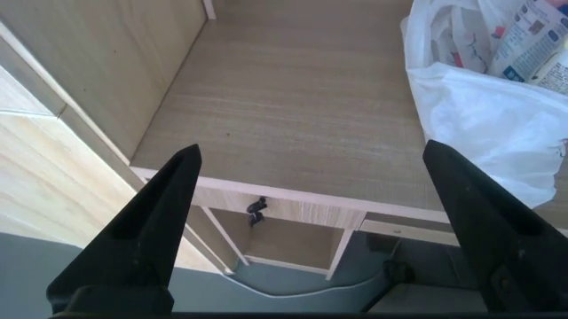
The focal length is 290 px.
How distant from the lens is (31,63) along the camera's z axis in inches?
9.58

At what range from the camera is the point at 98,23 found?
0.299 metres

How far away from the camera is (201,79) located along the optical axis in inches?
17.91

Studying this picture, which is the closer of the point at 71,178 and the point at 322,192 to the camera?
the point at 322,192

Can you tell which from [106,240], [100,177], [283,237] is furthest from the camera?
[283,237]

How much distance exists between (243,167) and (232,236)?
42.9 cm

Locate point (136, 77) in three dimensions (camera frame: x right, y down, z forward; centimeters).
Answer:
(-19.1, -11.6, 37.0)

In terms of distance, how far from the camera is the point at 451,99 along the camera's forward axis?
303 mm

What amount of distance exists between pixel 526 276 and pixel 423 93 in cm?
29.5

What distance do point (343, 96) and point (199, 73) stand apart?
0.757 feet

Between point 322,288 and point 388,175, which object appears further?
point 322,288

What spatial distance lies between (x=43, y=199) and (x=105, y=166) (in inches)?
10.39

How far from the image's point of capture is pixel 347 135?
0.391 meters

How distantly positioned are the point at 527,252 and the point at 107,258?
10.9 cm

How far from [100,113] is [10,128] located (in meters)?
0.093

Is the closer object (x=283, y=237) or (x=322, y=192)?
(x=322, y=192)

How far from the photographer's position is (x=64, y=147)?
330 mm

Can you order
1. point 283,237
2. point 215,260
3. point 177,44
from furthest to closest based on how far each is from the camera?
point 283,237 > point 215,260 > point 177,44

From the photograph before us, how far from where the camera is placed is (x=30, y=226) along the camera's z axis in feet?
2.351

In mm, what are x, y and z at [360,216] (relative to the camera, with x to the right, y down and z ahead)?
(113, 73, 427)

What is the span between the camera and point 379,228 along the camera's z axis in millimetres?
448

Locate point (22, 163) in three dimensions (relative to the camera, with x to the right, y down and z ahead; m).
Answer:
(-0.351, -0.006, 0.385)

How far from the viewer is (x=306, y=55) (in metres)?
0.479
